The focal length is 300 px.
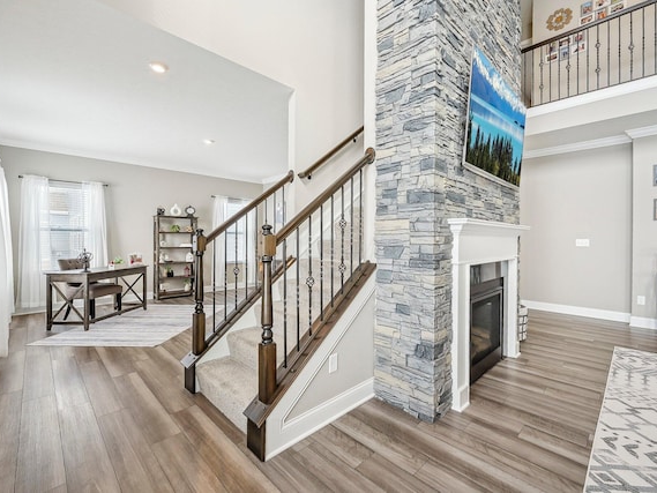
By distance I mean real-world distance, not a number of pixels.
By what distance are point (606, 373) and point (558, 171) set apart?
145 inches

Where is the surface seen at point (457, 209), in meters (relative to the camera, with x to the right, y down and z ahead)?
(0.98, -0.28, 2.26)

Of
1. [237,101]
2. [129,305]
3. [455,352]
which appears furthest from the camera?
[129,305]

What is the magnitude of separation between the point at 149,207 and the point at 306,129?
4.67m

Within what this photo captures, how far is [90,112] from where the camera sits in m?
3.99

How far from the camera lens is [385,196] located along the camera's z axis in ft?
7.53

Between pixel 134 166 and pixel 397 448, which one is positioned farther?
pixel 134 166

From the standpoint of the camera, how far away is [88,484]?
1.55 metres

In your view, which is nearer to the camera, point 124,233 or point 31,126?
point 31,126

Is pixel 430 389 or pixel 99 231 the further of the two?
pixel 99 231

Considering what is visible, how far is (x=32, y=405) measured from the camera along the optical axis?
7.60 ft

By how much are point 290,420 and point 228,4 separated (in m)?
3.41

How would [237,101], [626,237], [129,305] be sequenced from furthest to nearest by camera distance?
[129,305]
[626,237]
[237,101]

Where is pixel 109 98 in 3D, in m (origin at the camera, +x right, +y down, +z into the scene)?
(-2.54, -1.72, 3.59)

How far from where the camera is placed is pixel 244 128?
4520 millimetres

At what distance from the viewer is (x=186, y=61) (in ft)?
9.23

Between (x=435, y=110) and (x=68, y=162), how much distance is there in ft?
21.6

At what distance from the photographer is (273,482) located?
1544 mm

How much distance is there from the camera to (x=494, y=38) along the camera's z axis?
2.71 m

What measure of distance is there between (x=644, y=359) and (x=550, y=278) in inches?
91.6

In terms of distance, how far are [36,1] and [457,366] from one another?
3.93 meters

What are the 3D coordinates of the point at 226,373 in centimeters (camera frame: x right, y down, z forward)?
(-78, 98, 236)

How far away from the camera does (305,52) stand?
338cm
